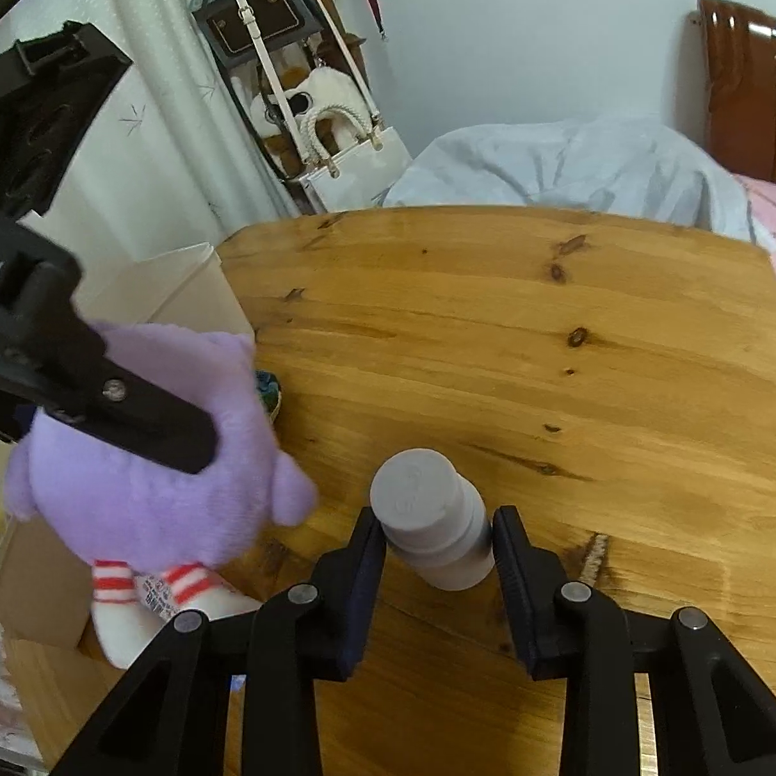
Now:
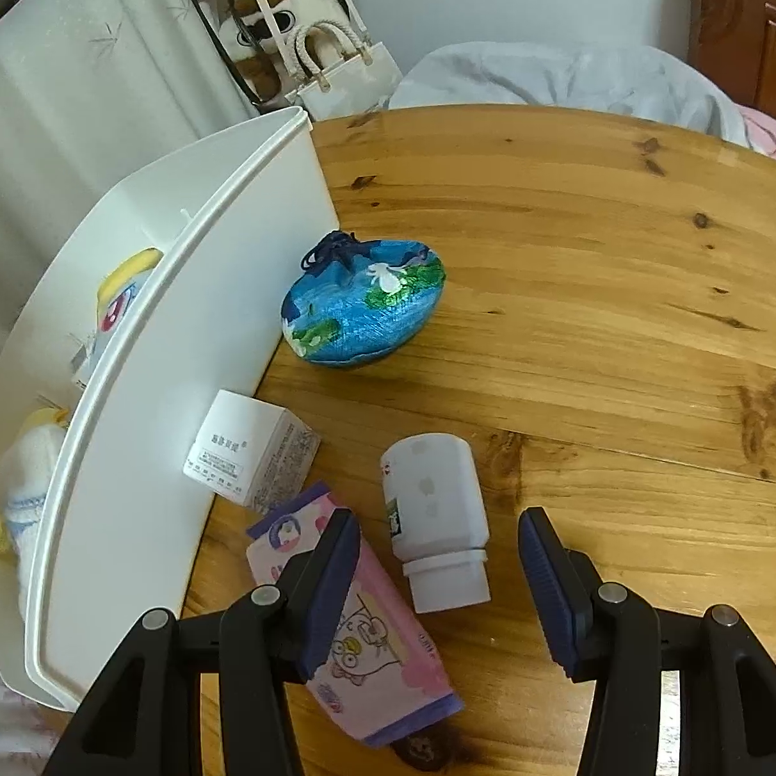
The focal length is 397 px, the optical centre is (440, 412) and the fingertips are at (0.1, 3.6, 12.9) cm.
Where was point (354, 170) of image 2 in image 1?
[294, 280]
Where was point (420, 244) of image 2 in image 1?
[273, 374]
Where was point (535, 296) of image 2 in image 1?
[352, 428]
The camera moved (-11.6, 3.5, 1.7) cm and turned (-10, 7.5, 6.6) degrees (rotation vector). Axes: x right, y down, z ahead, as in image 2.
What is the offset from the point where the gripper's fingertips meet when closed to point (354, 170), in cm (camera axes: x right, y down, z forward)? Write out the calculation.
Match in image 1: (294, 280)
Lens distortion: large, but it has little effect on this depth
Corrected for the turn = (294, 280) rotated by (10, -7.5, -6.6) degrees = (196, 210)
Parallax in x = 196 - 354 = -158 px
Pixels from centre = 196 - 440 = -244 px
Depth = (focal length * move right - pixels from centre * move ahead) / parallax = (397 * (-11.6) - (-244) * 1.7) / (-158) = (-4605.2 - (-414.8)) / (-158) = -4190.4 / (-158) = 26.5 cm
Right of the camera: about -6.8 cm
Down from the camera: about -19.1 cm
From the fingertips = (right, down, depth) - fingertips = (-6.8, -19.1, 26.5) - (0.1, 3.6, 12.9) = (-6.9, -22.7, 13.6) cm
Between the fingers? no
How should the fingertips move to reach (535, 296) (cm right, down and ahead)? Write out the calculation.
Match in image 1: (352, 428)
Lens distortion: small
Corrected for the turn = (352, 428) rotated by (10, -7.5, -6.6) degrees = (293, 371)
Parallax in x = 293 - 535 = -242 px
Pixels from centre = 293 - 440 = -147 px
Depth = (focal length * move right - pixels from centre * move ahead) / parallax = (397 * (-11.6) - (-147) * 1.7) / (-242) = (-4605.2 - (-249.9)) / (-242) = -4355.3 / (-242) = 18.0 cm
Right of the camera: about 4.5 cm
Down from the camera: about -5.6 cm
From the fingertips = (right, down, depth) - fingertips = (4.5, -5.6, 18.0) - (0.1, 3.6, 12.9) = (4.4, -9.2, 5.1) cm
Between the fingers? no
